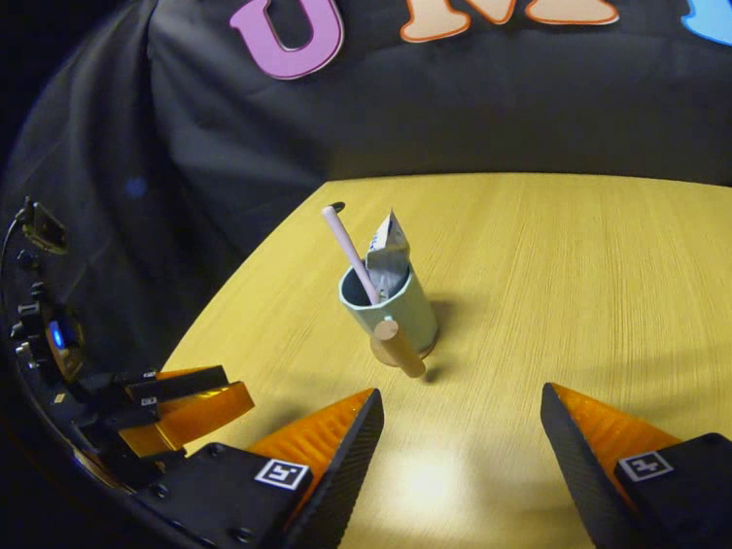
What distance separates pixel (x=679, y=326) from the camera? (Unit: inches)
~9.6 inches
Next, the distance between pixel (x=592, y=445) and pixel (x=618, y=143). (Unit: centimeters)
~56.2 centimeters
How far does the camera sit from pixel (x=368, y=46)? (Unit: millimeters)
~441 millimeters
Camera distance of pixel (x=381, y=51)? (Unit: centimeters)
~44.4 centimeters
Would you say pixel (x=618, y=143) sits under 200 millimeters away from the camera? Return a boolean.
false
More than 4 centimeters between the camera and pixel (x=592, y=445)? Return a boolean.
true
